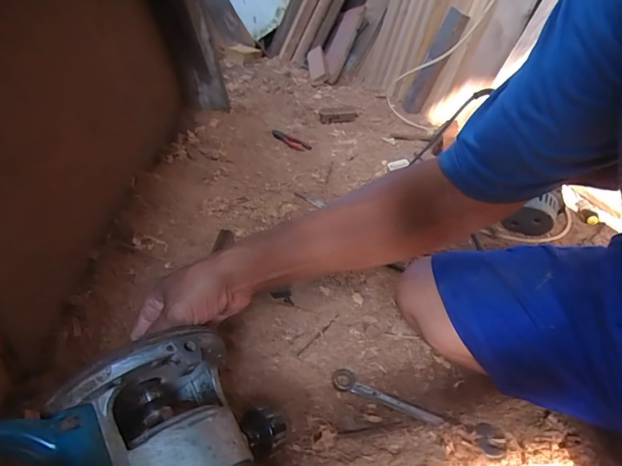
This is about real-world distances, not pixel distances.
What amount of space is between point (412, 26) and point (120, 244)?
1534 millimetres

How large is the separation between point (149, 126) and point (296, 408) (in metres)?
0.93

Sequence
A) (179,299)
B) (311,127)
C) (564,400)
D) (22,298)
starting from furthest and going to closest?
1. (311,127)
2. (22,298)
3. (564,400)
4. (179,299)

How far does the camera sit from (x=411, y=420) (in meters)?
0.55

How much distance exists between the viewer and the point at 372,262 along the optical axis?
399 mm

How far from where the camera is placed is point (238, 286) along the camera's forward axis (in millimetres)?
393

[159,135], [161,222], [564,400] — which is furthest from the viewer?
[159,135]

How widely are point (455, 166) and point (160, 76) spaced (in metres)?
1.01

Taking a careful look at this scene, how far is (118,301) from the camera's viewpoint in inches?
27.93

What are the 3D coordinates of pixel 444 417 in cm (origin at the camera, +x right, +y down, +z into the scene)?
(18.6, 25.6, 54.5)

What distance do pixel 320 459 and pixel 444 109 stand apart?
1.23m

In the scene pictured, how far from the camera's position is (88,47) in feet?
2.81

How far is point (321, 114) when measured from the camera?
1.52 meters

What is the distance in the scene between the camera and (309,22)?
2237 millimetres

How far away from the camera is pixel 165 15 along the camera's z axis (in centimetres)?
105.3

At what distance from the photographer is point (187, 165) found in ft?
3.74

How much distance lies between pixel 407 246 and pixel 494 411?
0.33 metres

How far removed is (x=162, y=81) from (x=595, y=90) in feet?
3.72

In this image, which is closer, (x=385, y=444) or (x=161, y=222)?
(x=385, y=444)

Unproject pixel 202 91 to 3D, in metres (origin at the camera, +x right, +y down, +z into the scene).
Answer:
(-0.354, -0.467, 1.361)

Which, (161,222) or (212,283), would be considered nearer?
(212,283)

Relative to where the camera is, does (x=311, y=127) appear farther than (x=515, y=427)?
Yes

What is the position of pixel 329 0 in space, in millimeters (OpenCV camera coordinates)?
(106, -1297, 2247)
